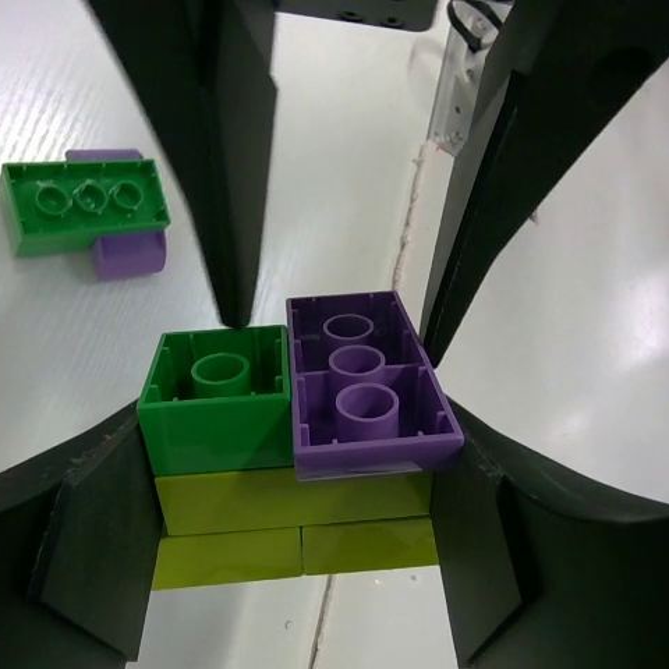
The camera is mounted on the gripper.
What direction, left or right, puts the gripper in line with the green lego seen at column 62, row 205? Left, judging by the image.
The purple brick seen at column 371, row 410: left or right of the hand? Pretty sure it's right.
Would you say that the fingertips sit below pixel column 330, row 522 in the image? No.
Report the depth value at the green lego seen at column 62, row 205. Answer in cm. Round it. Looks like 23 cm.
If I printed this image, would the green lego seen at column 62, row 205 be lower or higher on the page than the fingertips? In the image, the green lego seen at column 62, row 205 appears higher than the fingertips.
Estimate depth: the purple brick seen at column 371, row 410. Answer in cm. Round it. Around 12 cm.
